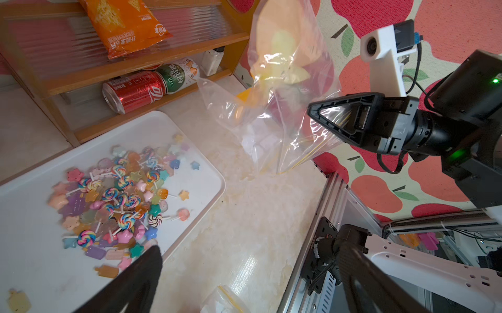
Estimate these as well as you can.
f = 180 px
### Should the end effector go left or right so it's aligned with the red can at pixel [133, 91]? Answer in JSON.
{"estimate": "left"}

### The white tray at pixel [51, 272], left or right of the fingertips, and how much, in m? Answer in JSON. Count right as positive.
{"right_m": -0.308}

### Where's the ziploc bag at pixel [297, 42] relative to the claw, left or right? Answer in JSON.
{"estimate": "right"}

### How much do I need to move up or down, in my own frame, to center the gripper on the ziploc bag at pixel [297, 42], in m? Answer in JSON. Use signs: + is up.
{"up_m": 0.102}

